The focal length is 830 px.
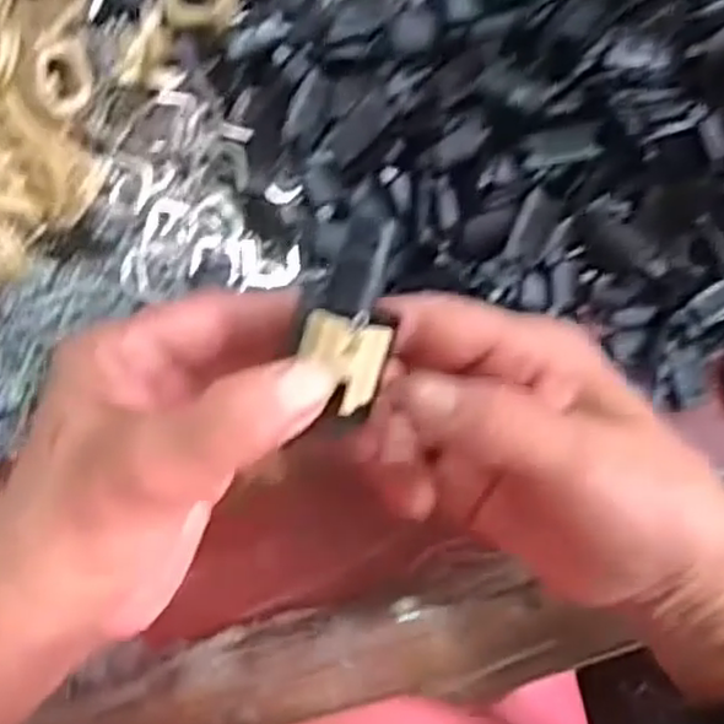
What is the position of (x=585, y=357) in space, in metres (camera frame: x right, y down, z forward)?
(0.059, 0.000, 0.241)

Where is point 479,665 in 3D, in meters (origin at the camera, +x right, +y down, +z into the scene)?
(0.041, 0.112, 0.305)

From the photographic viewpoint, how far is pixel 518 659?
308 millimetres

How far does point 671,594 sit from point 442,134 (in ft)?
0.550

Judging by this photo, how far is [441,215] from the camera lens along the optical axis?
30.5 cm

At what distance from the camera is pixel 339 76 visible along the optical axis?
0.304 m

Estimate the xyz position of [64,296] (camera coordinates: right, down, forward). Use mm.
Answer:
(-101, -22, 270)

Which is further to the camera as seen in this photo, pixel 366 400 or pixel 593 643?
pixel 593 643

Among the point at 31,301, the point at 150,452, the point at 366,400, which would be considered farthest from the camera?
the point at 31,301

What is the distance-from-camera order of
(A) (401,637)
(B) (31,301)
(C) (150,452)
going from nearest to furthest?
1. (C) (150,452)
2. (B) (31,301)
3. (A) (401,637)

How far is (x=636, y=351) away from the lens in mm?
336

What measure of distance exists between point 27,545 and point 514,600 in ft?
0.617

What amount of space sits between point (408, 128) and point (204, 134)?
0.073 meters

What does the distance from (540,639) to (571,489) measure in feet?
0.375

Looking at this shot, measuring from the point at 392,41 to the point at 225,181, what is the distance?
0.075 metres

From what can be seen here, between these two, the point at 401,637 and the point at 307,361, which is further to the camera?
the point at 401,637

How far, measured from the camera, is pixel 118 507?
181 mm

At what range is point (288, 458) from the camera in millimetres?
302

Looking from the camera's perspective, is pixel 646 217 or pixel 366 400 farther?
pixel 646 217

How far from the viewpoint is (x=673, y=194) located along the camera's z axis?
1.044 feet

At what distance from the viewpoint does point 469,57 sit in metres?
0.308

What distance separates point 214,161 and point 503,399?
14.3cm

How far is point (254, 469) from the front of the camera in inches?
11.65
